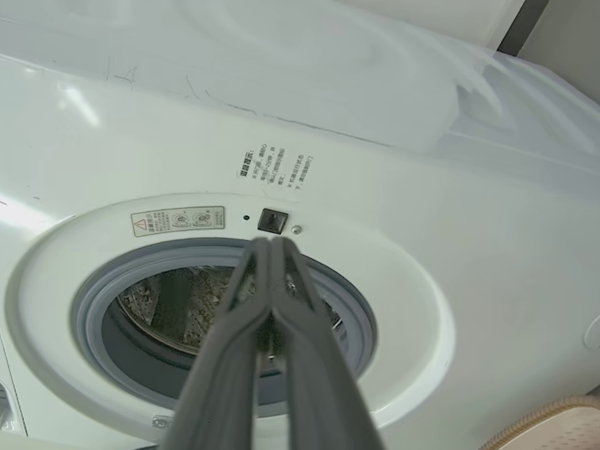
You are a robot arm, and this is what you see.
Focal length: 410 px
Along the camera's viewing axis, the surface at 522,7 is 0.806 m out.
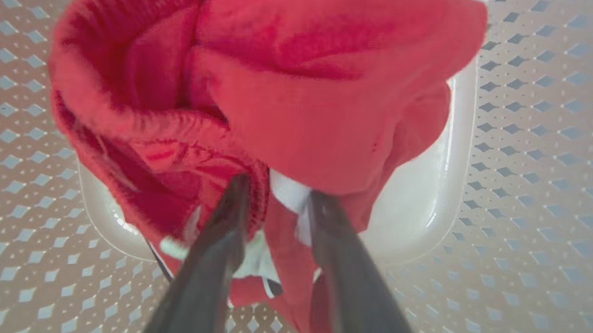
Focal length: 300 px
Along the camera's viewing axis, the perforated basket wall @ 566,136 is 0.145 m out.
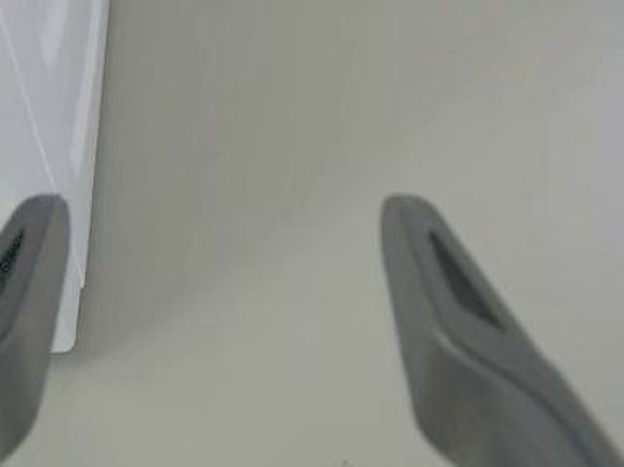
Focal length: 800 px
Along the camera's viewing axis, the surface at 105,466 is 0.475 m out.
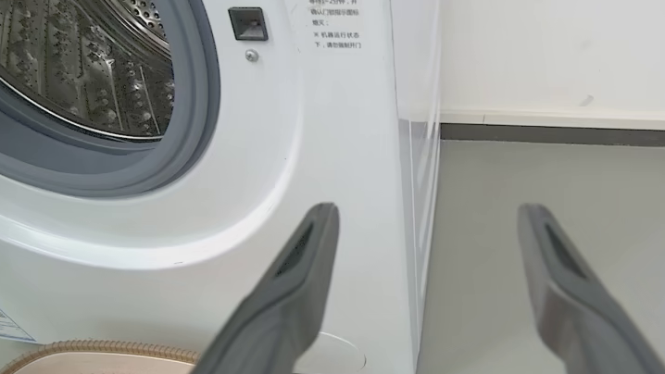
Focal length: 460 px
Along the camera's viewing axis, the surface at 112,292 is 0.562 m out.
